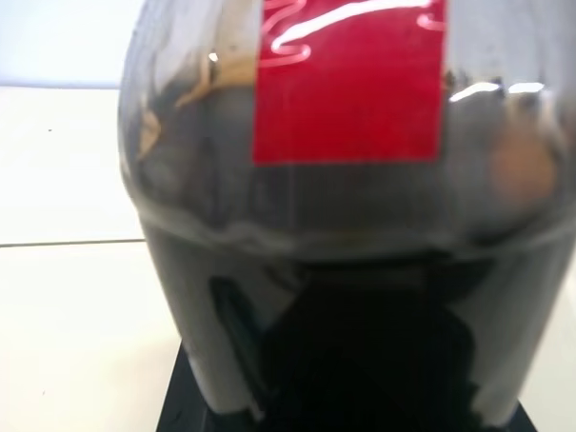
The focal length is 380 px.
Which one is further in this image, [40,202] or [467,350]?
[40,202]

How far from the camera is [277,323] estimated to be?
0.385ft

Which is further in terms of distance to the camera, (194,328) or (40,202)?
(40,202)

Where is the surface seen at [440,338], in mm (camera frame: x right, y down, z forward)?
(45, 37, 112)

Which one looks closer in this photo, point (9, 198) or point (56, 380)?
point (56, 380)

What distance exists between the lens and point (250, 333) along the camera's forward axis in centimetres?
11.9

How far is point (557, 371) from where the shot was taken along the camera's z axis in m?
0.15

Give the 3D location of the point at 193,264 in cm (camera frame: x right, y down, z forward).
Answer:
(-3.5, 1.8, 13.9)

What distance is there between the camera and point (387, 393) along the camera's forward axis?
3.82 inches

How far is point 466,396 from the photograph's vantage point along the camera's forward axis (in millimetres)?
97

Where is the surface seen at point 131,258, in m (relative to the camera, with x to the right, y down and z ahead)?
(-0.085, 0.023, 0.204)

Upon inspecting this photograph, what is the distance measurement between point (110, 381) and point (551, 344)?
18.5cm

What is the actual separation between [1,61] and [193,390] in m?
0.61

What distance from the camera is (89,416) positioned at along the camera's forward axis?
132 millimetres

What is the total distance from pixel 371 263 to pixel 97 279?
0.462 ft

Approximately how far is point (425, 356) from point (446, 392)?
0.01 meters

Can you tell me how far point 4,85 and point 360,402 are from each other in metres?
0.63

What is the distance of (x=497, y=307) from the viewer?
5.46 inches

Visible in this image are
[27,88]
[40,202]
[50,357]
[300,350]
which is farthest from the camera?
[27,88]

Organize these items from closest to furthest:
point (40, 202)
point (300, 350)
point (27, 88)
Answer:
point (300, 350) < point (40, 202) < point (27, 88)

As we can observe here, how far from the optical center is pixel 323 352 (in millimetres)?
107

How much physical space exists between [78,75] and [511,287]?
0.57 meters

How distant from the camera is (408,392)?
0.319 feet
